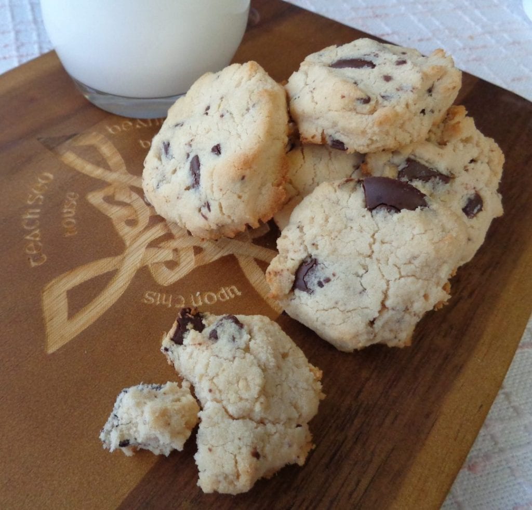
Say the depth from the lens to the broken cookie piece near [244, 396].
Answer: 24.2 centimeters
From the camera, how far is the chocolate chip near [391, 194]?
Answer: 26.0 centimeters
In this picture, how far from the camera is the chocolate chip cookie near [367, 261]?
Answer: 26.0 centimeters
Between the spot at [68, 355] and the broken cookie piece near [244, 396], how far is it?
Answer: 6.2 centimeters
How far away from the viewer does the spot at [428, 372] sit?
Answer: 27.0 centimeters
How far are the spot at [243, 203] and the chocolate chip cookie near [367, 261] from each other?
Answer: 4.4 centimeters
